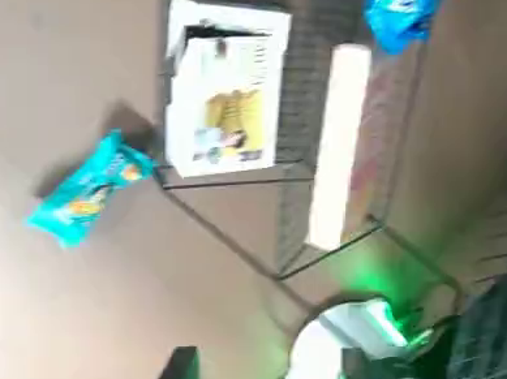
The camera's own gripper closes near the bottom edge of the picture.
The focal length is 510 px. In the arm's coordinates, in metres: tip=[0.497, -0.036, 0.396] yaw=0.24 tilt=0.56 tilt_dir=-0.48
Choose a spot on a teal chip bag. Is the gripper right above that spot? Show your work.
Teal chip bag: pixel (68, 212)
Where the gripper would land: (114, 80)
Error right in the picture ≈ -0.064 m
Error up in the picture ≈ -0.107 m
Picture right, in the arm's axes = (cos(yaw), sin(yaw)) = (cos(0.24), sin(0.24)) = (0.971, 0.238)
Picture up, in the arm's axes = (-sin(yaw), cos(yaw)) = (-0.238, 0.971)
Move = error right × picture right + error up × picture up = -0.064 × (0.971, 0.238) + (-0.107) × (-0.238, 0.971) = (-0.037, -0.119) m
Goal = tip + move = (0.497, -0.036) + (-0.037, -0.119) = (0.460, -0.155) m
Length of the move = √((-0.037)² + (-0.119)²) = 0.125 m
Lined up (within 0.02 m)? 0.125 ≥ 0.02, so no
